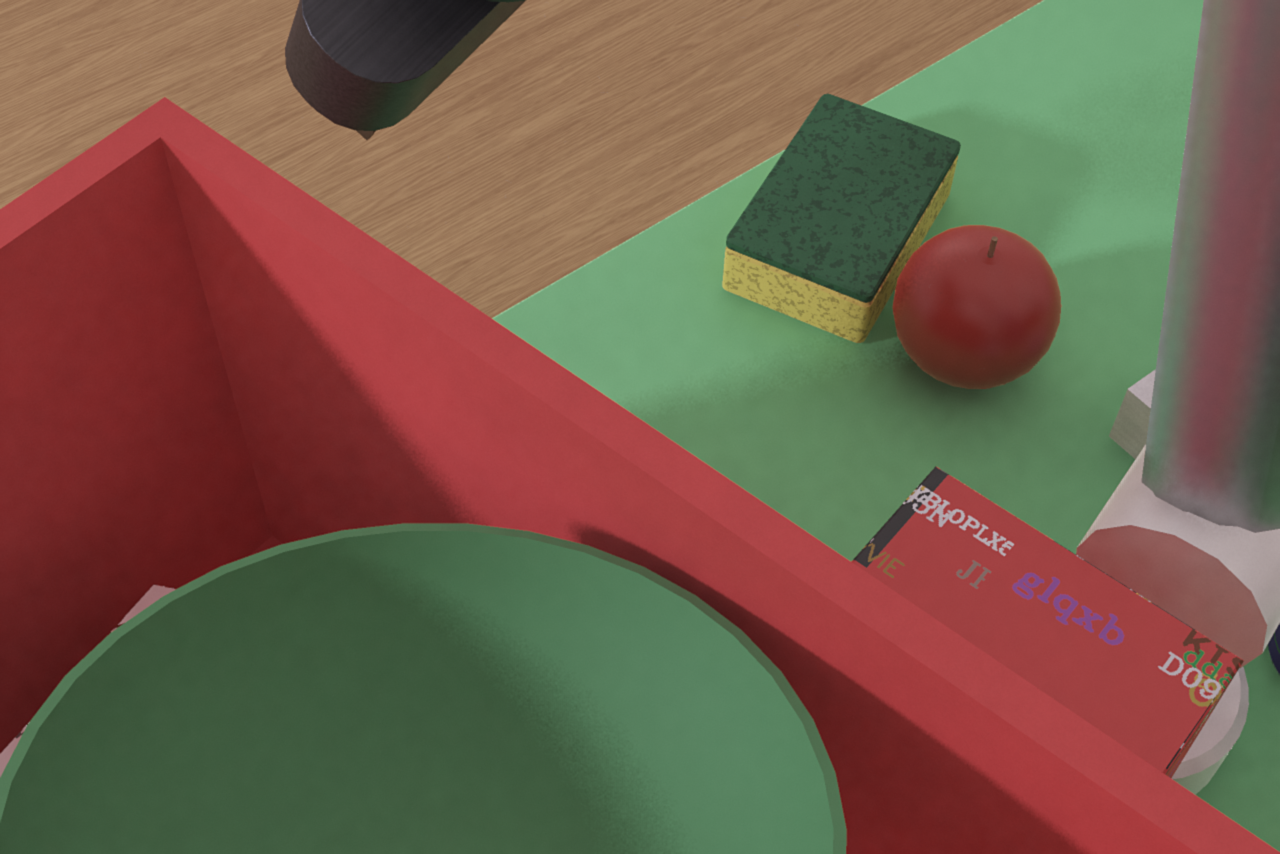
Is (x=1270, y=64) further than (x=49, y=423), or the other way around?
(x=49, y=423)

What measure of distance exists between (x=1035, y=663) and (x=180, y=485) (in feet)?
1.035

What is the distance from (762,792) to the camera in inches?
16.95

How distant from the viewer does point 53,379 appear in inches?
20.96

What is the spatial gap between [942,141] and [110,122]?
1.142m

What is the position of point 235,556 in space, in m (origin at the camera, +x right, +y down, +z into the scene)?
(-0.157, 0.050, 0.673)

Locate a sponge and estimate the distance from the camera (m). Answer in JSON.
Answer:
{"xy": [840, 217], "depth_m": 0.752}

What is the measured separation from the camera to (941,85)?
0.853 metres

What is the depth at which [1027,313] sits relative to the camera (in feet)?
2.283

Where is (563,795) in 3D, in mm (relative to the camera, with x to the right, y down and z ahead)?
(-20, 98, 459)

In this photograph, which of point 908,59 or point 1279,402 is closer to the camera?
point 1279,402

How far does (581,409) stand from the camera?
1.493 feet

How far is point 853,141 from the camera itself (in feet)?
2.560

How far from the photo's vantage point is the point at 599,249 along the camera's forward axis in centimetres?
161.3

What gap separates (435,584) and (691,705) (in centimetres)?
7.8

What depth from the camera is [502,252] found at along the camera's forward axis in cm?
160.9

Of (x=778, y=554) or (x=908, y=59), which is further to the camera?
(x=908, y=59)

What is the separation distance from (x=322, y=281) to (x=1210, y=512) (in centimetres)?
26.7
